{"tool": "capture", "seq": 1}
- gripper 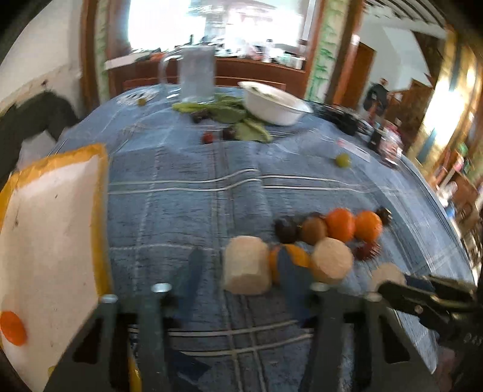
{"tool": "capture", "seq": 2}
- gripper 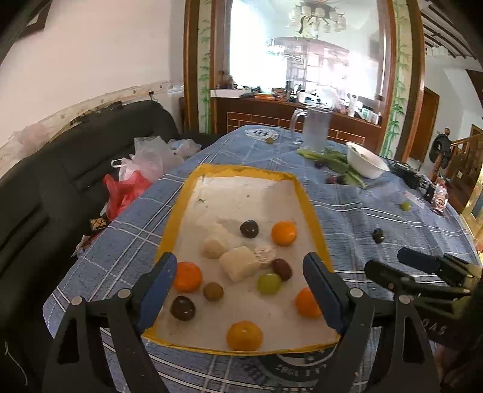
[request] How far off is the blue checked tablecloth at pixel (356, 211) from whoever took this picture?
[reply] 0.296 meters
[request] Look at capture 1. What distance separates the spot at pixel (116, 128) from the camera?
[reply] 0.264 meters
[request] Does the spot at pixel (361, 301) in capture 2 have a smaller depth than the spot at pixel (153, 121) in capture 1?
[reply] yes
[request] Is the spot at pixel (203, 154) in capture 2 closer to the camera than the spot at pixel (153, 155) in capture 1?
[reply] no
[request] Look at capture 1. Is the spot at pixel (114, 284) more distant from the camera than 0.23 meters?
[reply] no
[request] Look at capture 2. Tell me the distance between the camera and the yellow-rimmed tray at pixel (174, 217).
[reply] 0.223 meters
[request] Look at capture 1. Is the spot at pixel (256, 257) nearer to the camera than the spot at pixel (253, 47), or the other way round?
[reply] the spot at pixel (256, 257)
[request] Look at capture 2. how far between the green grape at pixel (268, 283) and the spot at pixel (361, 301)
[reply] 0.130 meters
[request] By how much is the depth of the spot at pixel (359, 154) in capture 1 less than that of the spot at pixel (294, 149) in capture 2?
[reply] 0.213 meters
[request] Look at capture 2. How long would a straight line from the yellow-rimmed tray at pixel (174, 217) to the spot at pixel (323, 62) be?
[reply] 1.376 meters
